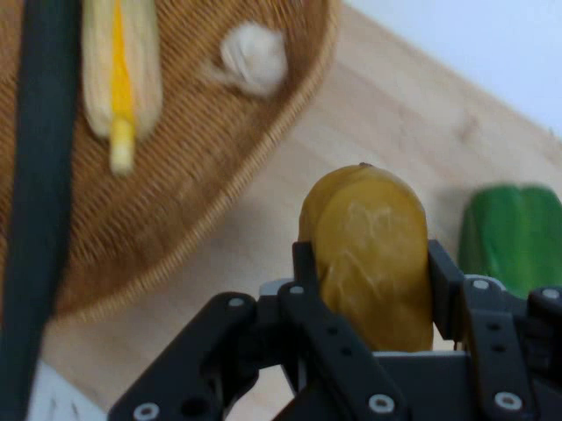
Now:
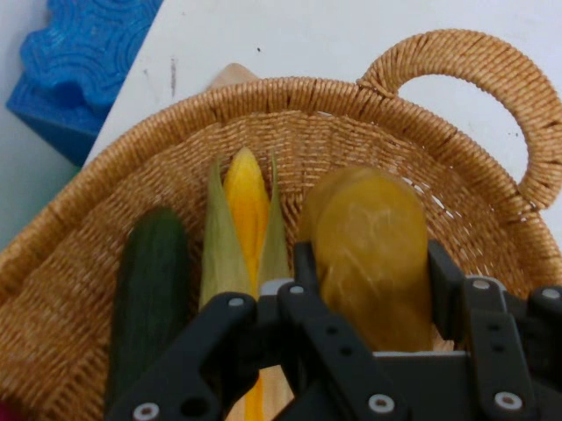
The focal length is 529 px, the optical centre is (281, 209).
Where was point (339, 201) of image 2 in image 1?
moved
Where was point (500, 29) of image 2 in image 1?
out of view
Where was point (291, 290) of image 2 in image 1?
on the gripper
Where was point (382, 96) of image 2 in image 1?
out of view
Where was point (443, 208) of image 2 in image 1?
out of view
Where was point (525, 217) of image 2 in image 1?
out of view
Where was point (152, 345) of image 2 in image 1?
[51, 35]
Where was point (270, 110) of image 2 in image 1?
out of view
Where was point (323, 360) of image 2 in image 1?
on the gripper
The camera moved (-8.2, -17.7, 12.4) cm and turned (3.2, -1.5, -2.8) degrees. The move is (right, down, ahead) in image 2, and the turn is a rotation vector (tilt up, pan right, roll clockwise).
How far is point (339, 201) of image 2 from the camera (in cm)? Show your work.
Same point in image 1: it moved, so can't triangulate
Depth by eye ≈ 17.9 cm
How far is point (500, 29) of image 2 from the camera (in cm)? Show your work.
Same point in image 1: out of view, so can't triangulate
Depth by eye ≈ 37.5 cm
